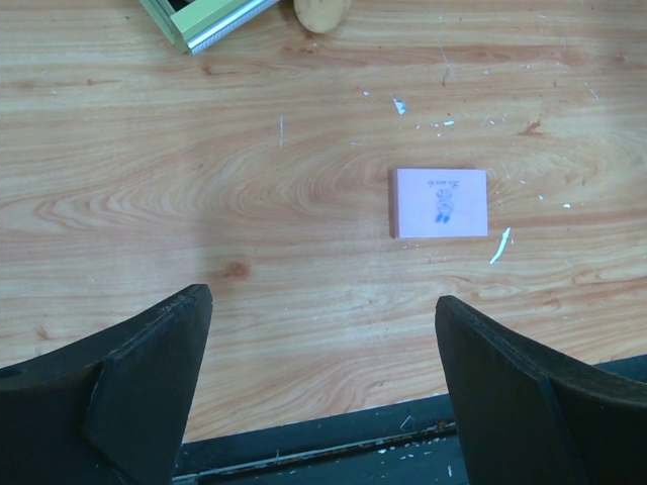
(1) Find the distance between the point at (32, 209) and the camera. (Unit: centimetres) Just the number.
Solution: 28.1
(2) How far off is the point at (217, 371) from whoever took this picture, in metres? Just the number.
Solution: 0.304
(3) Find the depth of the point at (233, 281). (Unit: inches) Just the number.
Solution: 12.1
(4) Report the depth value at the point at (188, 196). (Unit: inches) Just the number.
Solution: 11.8
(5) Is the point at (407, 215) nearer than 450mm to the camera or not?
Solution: yep
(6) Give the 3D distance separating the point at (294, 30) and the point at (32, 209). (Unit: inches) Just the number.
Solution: 8.5
